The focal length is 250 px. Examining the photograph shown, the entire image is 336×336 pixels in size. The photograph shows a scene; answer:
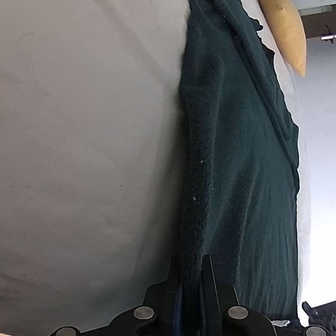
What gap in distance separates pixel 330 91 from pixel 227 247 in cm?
237.2

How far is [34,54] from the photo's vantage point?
8.3 centimetres

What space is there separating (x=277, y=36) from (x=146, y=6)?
3.060ft

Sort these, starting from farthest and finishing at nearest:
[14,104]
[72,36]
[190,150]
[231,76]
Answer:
[231,76], [190,150], [72,36], [14,104]

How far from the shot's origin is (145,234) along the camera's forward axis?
129 millimetres

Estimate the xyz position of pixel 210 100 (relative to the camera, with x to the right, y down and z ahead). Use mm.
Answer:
(31, -51, 184)

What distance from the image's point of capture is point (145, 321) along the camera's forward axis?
0.235 ft

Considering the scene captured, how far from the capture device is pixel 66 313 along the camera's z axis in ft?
0.28

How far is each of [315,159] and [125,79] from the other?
2039 mm

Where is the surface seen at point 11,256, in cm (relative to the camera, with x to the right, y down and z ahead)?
(-5.4, 2.8, 7.1)

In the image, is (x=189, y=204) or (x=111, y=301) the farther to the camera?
(x=189, y=204)

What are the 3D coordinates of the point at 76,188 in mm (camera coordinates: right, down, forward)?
(-37, 8, 98)

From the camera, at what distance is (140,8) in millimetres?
141

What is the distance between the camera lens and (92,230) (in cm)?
10.2

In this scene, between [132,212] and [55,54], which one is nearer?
[55,54]

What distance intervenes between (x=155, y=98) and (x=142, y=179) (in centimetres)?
5.0

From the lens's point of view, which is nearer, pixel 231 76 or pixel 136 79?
pixel 136 79

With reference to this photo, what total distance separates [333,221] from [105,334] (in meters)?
1.93

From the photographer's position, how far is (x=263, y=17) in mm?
811

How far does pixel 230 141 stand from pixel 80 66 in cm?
15.2

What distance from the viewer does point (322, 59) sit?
2071 mm

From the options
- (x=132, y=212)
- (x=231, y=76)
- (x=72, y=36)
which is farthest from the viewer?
(x=231, y=76)

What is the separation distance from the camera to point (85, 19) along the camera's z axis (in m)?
0.10
